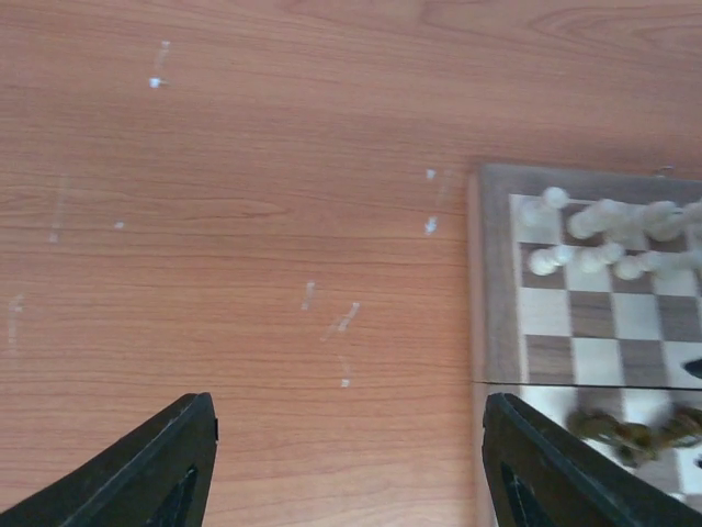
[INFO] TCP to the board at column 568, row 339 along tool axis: 14.8 centimetres
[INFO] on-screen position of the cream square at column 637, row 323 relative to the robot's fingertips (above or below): above
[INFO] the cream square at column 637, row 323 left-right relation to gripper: right
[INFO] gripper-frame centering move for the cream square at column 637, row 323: right 18.3 centimetres; down 7.5 centimetres
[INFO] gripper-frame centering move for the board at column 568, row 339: right 13.5 centimetres; down 8.0 centimetres
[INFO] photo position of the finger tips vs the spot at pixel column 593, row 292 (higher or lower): lower
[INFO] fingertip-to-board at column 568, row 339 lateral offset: right 13.5 centimetres
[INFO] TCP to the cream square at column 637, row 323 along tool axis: 15.9 centimetres
